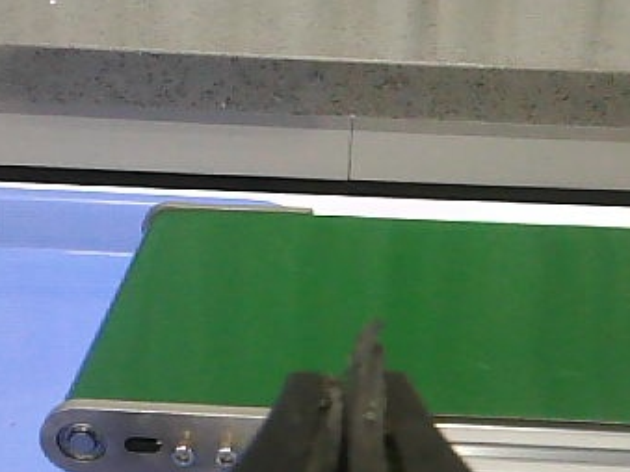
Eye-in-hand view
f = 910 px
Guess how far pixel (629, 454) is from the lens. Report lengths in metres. 0.301 m
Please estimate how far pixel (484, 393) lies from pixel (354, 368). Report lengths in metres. 0.201 m
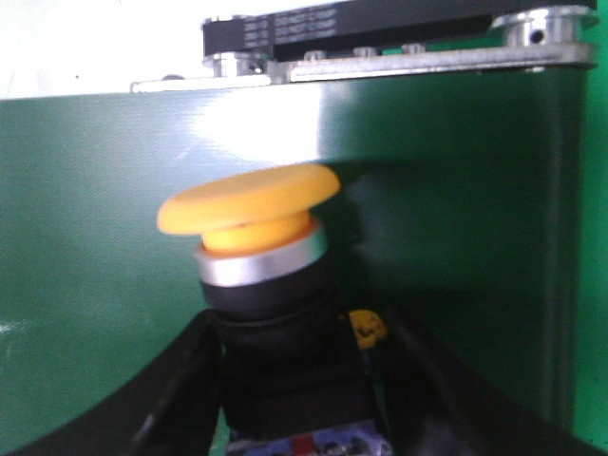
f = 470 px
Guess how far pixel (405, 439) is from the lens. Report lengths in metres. 0.063 m
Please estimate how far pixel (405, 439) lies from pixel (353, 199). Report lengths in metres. 0.077 m
